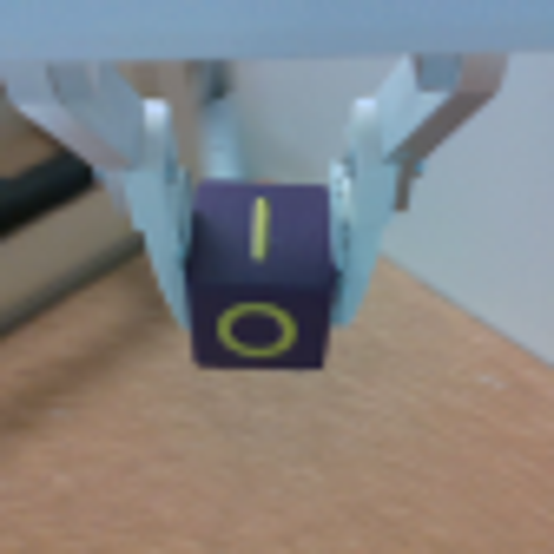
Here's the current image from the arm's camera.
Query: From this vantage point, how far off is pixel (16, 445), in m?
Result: 0.474 m
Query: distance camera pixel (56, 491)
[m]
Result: 0.452 m
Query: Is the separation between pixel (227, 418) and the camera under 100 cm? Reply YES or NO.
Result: YES
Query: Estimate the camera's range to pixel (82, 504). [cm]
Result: 44.5 cm
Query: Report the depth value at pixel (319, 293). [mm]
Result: 174 mm
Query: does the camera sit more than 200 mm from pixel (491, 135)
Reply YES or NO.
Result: YES
